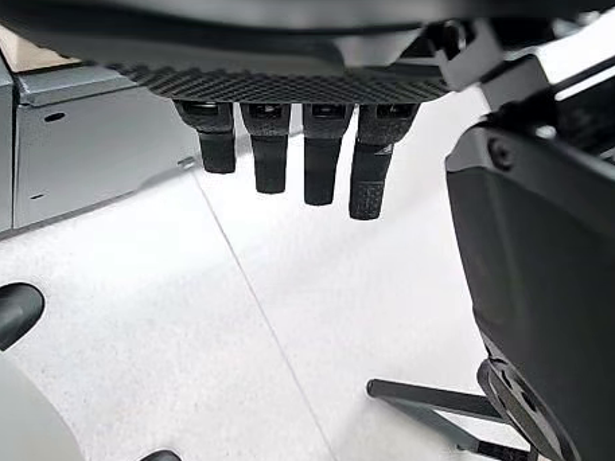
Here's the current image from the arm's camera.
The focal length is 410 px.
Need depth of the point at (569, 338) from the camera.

approx. 2.6 in

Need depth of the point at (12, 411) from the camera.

approx. 5.8 in

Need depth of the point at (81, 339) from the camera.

approx. 20.3 in

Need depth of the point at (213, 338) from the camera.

approx. 24.2 in

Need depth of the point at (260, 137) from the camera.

approx. 5.7 in

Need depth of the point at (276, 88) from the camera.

approx. 3.1 in

